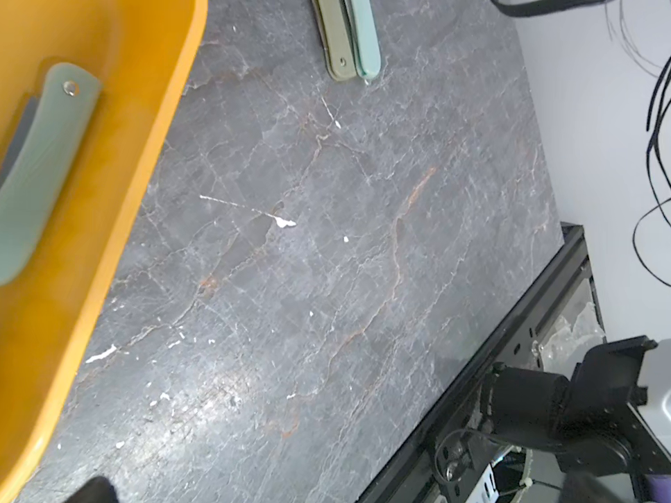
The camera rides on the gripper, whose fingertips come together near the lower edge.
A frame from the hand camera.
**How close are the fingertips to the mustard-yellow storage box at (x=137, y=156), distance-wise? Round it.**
0.13m

